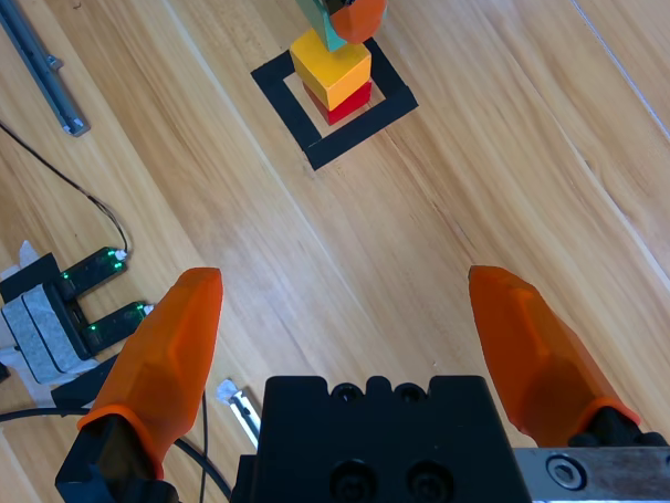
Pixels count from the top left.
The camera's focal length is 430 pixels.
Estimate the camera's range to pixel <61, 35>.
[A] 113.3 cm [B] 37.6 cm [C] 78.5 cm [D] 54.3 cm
B
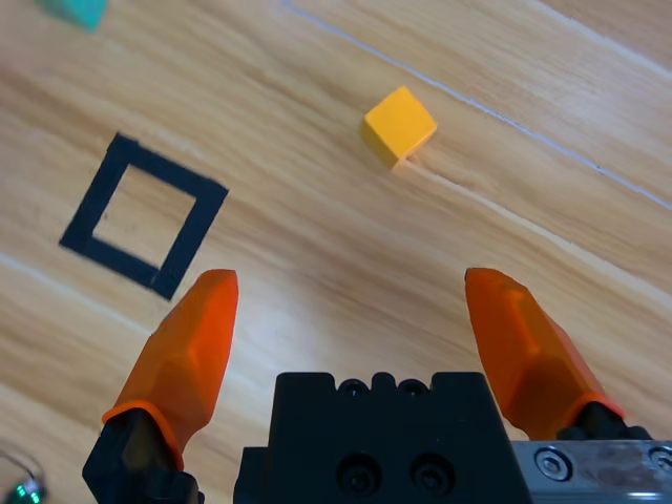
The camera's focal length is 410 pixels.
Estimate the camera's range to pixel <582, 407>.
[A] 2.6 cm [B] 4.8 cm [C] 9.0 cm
C
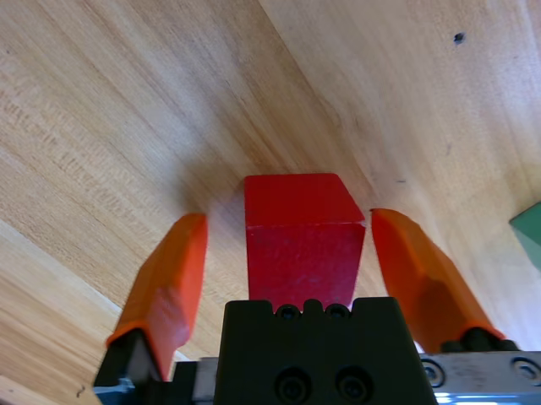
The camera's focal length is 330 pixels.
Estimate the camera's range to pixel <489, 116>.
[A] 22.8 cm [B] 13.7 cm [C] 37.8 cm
B
